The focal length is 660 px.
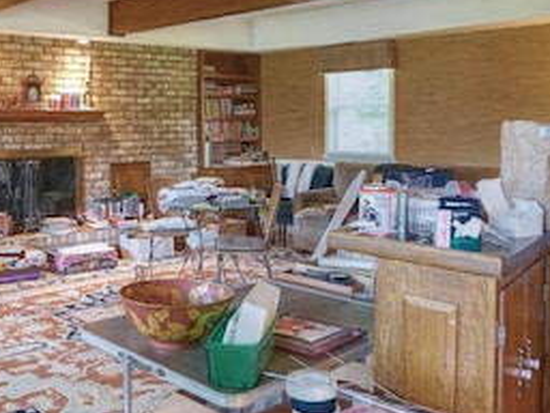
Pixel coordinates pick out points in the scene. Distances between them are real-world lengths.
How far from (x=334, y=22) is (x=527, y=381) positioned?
5814 mm

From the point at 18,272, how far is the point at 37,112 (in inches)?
62.9

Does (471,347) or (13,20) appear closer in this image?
(471,347)

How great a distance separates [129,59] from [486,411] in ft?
20.5

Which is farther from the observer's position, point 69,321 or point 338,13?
point 338,13

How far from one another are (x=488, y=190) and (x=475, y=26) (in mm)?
4343

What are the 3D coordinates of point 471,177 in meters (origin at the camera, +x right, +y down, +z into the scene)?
(1.96, -0.33, 6.96)

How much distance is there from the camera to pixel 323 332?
2.17 meters

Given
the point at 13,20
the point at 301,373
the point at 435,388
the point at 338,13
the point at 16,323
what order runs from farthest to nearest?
the point at 338,13, the point at 13,20, the point at 16,323, the point at 435,388, the point at 301,373

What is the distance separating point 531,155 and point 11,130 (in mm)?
5436

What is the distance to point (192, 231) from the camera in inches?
215

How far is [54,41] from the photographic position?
6610 millimetres

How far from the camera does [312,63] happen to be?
8213mm

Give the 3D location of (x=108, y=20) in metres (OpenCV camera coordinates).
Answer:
(-1.73, -1.93, 6.55)

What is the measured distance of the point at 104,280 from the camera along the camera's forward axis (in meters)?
5.95

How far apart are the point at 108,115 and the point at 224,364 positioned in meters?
5.85

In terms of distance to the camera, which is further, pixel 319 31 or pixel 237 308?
pixel 319 31

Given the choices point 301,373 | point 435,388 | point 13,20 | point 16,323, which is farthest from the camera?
point 13,20

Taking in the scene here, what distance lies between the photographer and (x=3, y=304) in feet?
16.7

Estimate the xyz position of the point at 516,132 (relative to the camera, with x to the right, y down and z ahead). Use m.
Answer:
(0.76, -0.25, 2.19)

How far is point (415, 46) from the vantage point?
7227mm

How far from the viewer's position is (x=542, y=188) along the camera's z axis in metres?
2.19

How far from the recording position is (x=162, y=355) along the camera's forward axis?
2005 mm
